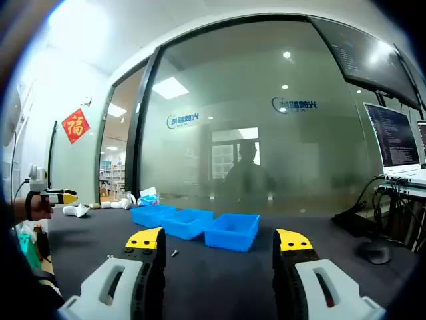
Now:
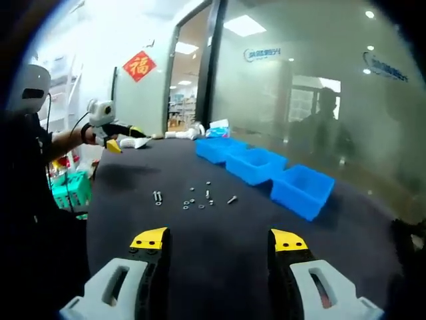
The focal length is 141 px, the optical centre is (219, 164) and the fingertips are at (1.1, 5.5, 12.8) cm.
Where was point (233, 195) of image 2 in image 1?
[174, 249]
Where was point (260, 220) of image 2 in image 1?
[201, 262]
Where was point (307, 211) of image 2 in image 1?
[240, 245]
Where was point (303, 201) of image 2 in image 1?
[234, 239]
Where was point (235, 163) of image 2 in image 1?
[169, 224]
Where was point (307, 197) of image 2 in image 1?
[238, 234]
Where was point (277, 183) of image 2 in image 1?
[210, 232]
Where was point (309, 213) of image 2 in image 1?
[242, 246]
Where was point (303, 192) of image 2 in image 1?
[233, 232]
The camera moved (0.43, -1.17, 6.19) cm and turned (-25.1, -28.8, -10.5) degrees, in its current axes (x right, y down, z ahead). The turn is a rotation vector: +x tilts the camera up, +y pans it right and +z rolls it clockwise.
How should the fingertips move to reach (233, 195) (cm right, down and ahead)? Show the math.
Match in image 1: (174, 249)
Lens distortion: too large to triangulate
Depth by eye ≈ 28.6 cm
Right of the camera ≈ 2.9 cm
Down from the camera ≈ 6.5 cm
Offset = (right, down, depth) − fingertips = (2.9, 6.5, 28.6) − (1.1, 5.5, 12.8) = (1.8, 1.0, 15.8) cm
Between the fingers? no
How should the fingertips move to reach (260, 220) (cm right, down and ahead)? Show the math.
Match in image 1: (201, 262)
Lens distortion: too large to triangulate
Depth by eye ≈ 21.9 cm
Right of the camera ≈ 7.0 cm
Down from the camera ≈ 9.6 cm
Offset = (right, down, depth) − fingertips = (7.0, 9.6, 21.9) − (1.1, 5.5, 12.8) = (5.9, 4.1, 9.1) cm
Between the fingers? no
